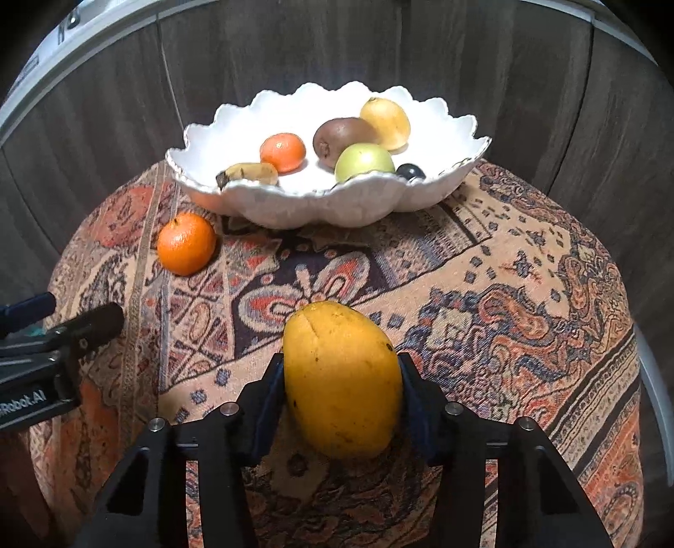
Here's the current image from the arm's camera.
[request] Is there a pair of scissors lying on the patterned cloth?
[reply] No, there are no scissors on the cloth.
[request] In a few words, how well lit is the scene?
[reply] Fairly evenly lit and clear.
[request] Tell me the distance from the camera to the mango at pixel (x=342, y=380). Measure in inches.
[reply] 3.5 in
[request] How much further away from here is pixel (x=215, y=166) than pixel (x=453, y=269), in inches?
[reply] 1.8 in
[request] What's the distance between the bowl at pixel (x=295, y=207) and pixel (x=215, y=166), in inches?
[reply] 5.8 in
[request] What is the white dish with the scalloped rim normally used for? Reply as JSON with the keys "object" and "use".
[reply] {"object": "white dish with a scalloped rim", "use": "holding or serving food"}
